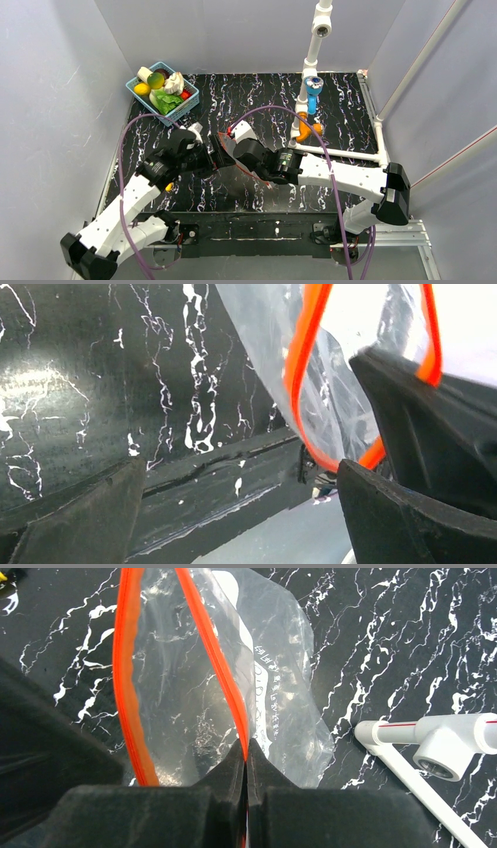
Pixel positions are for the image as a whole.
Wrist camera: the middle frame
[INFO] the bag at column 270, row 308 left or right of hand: Right
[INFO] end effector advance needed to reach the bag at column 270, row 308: 0.248 m
